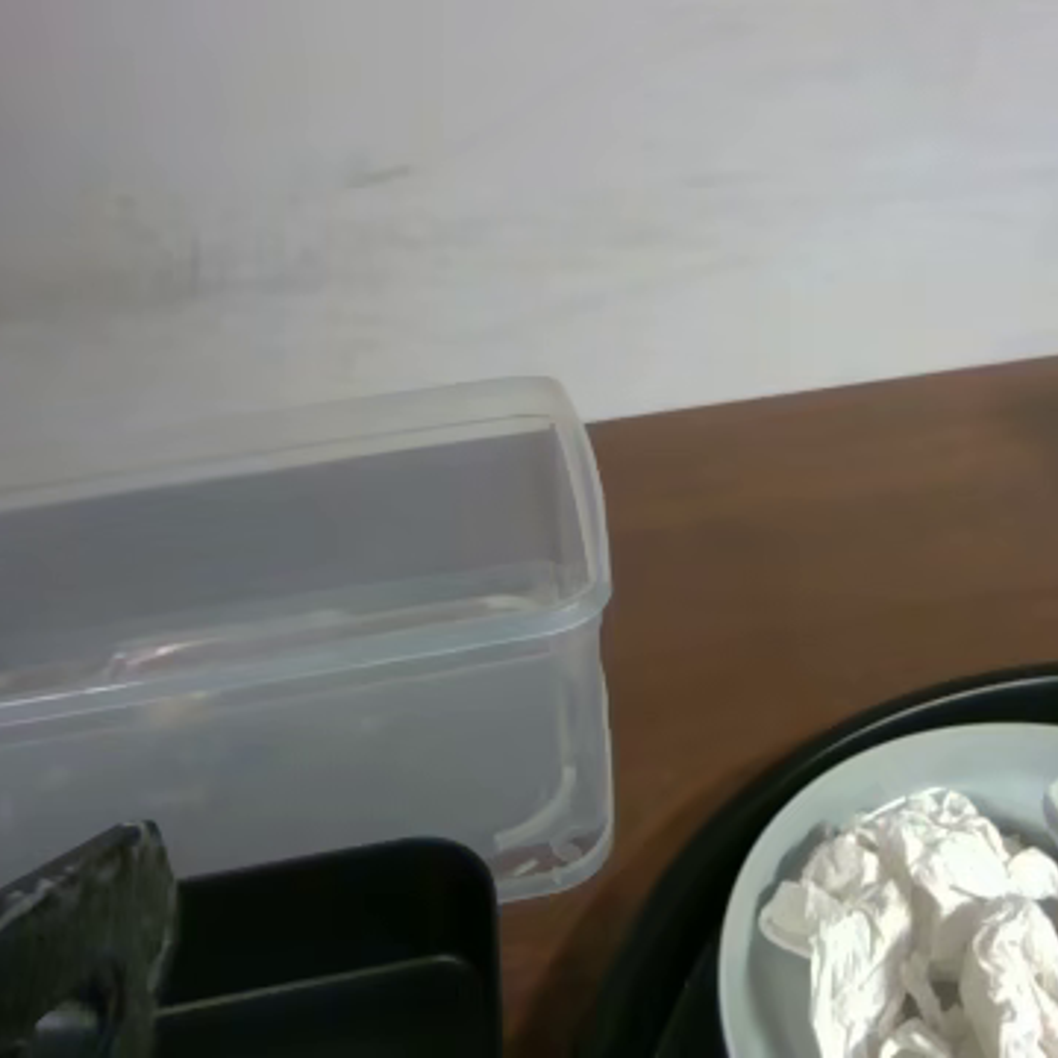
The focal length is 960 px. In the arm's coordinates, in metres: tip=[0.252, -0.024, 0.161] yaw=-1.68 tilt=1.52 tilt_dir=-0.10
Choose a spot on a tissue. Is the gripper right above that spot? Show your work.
Tissue: pixel (953, 927)
Going straight down, the gripper lands: below the picture
Gap right in the picture ≈ 0.071 m
Gap up in the picture ≈ 0.103 m
Picture right, in the arm's axes = (cos(yaw), sin(yaw)) = (cos(-1.68), sin(-1.68)) = (-0.109, -0.994)
Picture up, in the arm's axes = (-sin(yaw), cos(yaw)) = (0.994, -0.109)
Move = gap right * picture right + gap up * picture up = 0.071 * (-0.109, -0.994) + 0.103 * (0.994, -0.109) = (0.095, -0.082) m
Target = tip + move = (0.252, -0.024) + (0.095, -0.082) = (0.347, -0.106) m
Length of the move = sqrt(0.095^2 + (-0.082)^2) = 0.125 m
Lined up (within 0.02 m)? 0.125 >= 0.02, so no
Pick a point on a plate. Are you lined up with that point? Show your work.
Plate: pixel (765, 880)
Going straight down, the gripper lands: below the picture
Gap right in the picture ≈ 0.023 m
Gap up in the picture ≈ 0.128 m
Picture right, in the arm's axes = (cos(yaw), sin(yaw)) = (cos(-1.68), sin(-1.68)) = (-0.109, -0.994)
Picture up, in the arm's axes = (-sin(yaw), cos(yaw)) = (0.994, -0.109)
Move = gap right * picture right + gap up * picture up = 0.023 * (-0.109, -0.994) + 0.128 * (0.994, -0.109) = (0.125, -0.037) m
Target = tip + move = (0.252, -0.024) + (0.125, -0.037) = (0.377, -0.061) m
Length of the move = sqrt(0.125^2 + (-0.037)^2) = 0.130 m
Lined up (within 0.02 m)? 0.130 >= 0.02, so no
